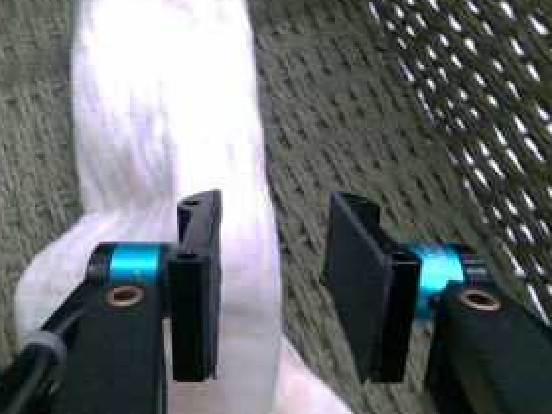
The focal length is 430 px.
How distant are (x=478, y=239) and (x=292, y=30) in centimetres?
12.8

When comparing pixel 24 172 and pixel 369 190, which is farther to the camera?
pixel 369 190

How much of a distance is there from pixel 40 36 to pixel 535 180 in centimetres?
21.0

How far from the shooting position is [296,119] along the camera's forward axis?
0.19 meters

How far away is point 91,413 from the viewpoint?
0.150 ft

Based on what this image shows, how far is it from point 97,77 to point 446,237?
15.6 centimetres

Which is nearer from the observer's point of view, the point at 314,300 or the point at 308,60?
the point at 314,300

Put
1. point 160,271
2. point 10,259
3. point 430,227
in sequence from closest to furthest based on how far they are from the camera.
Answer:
point 160,271
point 10,259
point 430,227

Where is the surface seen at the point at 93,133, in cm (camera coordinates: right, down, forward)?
(-6.8, -2.8, 15.3)

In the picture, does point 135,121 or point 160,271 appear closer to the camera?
point 160,271

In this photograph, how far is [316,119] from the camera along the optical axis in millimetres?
195

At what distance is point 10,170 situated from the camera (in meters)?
0.16

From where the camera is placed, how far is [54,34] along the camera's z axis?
180 mm

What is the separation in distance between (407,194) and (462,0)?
77 mm

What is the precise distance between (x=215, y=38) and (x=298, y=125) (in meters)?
0.05

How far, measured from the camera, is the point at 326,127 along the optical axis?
0.640 ft

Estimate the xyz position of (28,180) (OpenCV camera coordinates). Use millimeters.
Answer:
(-97, -10, 159)

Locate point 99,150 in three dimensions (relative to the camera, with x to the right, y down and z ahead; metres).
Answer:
(-0.066, -0.021, 0.153)

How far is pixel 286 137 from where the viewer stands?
189mm

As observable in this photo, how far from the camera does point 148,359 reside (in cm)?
5.4

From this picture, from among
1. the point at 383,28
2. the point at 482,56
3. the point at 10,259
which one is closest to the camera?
the point at 10,259

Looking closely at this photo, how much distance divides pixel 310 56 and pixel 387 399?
151 millimetres

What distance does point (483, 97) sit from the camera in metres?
0.17
